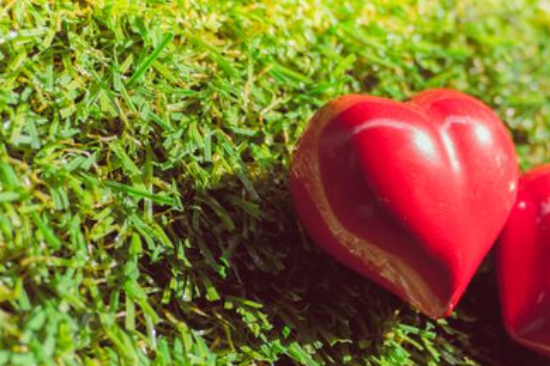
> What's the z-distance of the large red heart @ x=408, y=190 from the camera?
19.9 centimetres
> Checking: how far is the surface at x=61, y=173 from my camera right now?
19.5 centimetres
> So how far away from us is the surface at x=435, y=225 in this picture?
20.1 centimetres
